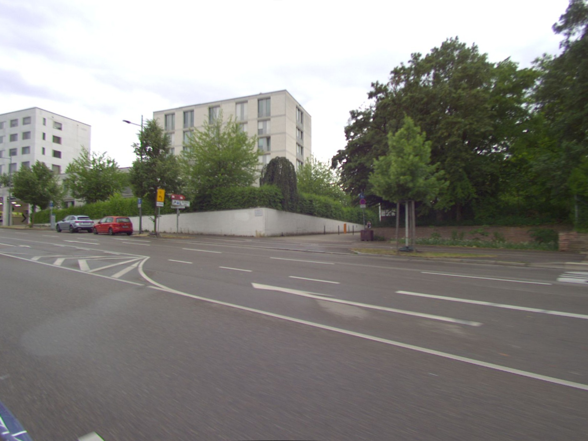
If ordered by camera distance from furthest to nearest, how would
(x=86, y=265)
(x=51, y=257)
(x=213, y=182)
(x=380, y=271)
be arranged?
(x=213, y=182) > (x=51, y=257) > (x=86, y=265) > (x=380, y=271)

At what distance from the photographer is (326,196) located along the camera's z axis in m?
52.8

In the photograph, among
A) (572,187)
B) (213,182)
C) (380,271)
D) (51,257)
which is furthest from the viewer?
(213,182)

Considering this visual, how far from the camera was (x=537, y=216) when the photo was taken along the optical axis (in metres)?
22.8

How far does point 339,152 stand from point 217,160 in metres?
12.3

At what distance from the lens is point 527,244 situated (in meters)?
19.0

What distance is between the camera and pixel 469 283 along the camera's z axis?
908 cm

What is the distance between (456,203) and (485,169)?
2.61 m

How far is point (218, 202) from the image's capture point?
32.0 m

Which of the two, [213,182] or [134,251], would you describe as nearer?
[134,251]

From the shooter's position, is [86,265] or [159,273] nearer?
[159,273]

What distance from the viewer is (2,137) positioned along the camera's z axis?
73610 mm

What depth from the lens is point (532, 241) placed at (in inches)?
856

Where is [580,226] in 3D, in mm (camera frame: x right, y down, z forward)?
(13207, 251, 17449)

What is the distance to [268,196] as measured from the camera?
30.0 meters

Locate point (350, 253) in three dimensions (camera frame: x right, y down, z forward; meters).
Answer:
(2.63, 1.50, 17.38)

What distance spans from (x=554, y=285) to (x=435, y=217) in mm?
19758

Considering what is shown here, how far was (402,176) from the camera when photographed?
49.4 ft

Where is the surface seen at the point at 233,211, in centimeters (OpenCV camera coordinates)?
(-513, -75, 3077)

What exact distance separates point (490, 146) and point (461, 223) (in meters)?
5.12

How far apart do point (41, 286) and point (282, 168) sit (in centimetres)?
2520

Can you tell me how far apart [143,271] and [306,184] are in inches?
1633

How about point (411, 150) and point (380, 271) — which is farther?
point (411, 150)
